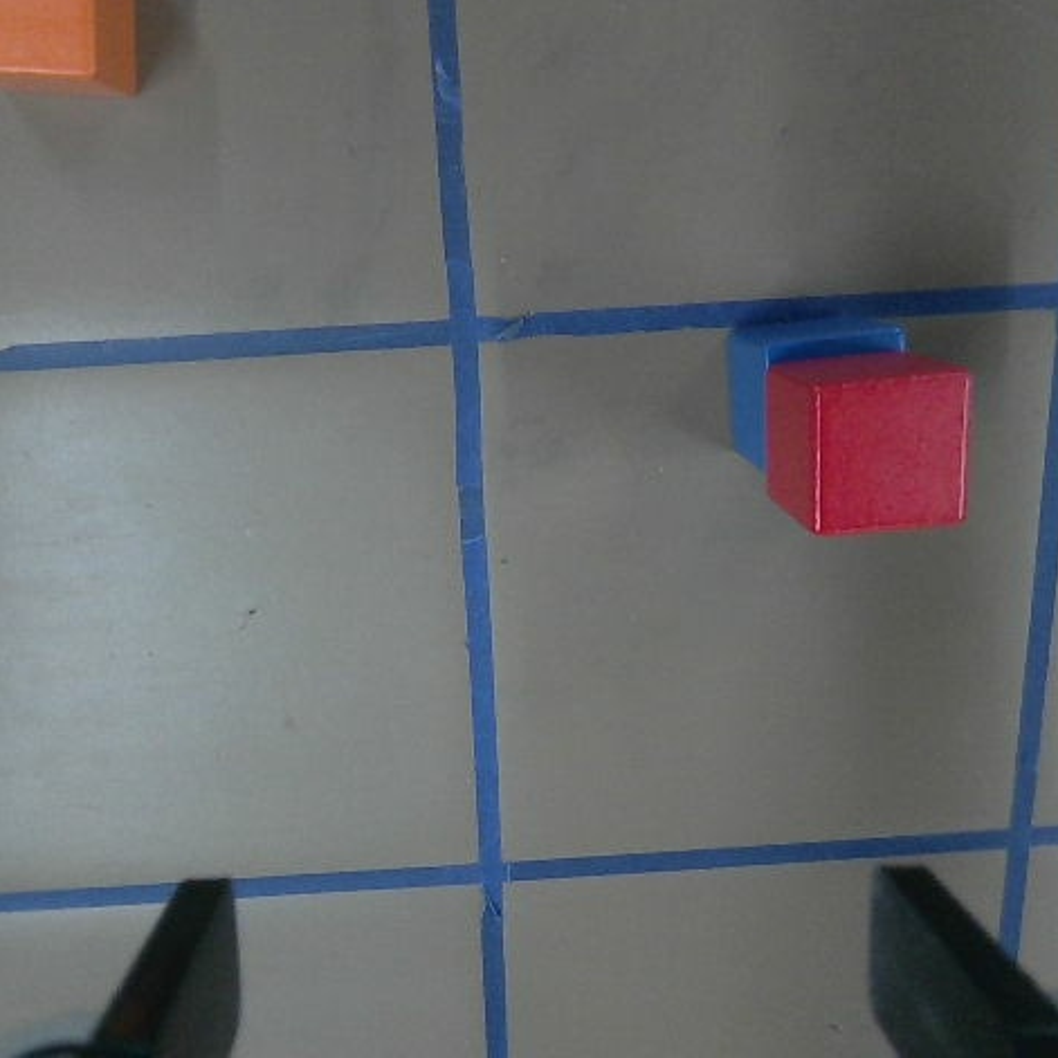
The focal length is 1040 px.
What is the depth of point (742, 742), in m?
0.453
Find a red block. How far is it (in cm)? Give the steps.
Pixel: (865, 427)
Endpoints: (769, 443), (967, 443)
Apparent span = 967 - 769 = 198 px
Real span ≈ 6.2 cm
Depth = focal length * real span / apparent span = 1040 * 6.2 / 198 = 32.6 cm
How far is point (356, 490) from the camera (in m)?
0.419
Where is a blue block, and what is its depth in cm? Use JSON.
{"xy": [762, 344], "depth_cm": 36.5}
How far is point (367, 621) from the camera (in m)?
0.433
